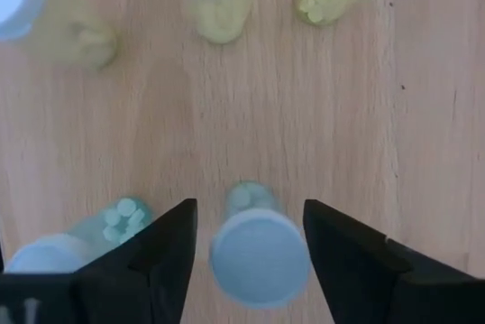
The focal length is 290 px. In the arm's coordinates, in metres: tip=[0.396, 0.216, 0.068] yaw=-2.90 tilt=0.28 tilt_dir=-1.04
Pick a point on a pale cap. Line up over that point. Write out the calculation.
Pale cap: pixel (257, 252)
Going straight down, the gripper lands at: (254, 210)
Offset right in the image ≈ 0.000 m
Offset up in the image ≈ -0.002 m
Image right, in the arm's axes = (cos(yaw), sin(yaw)) = (cos(-2.90), sin(-2.90)) = (-0.971, -0.239)
Image up, in the arm's axes = (-sin(yaw), cos(yaw)) = (0.239, -0.971)
Move = offset right * image right + offset up * image up = 0.000 * (-0.971, -0.239) + (-0.002) * (0.239, -0.971) = (0.000, 0.002) m
New position = tip + move = (0.396, 0.216) + (0.000, 0.002) = (0.396, 0.218) m
Distance to move = sqrt(0.000^2 + 0.002^2) = 0.002 m
Lined up before the move (within 0.02 m)? 0.002 < 0.02, so yes
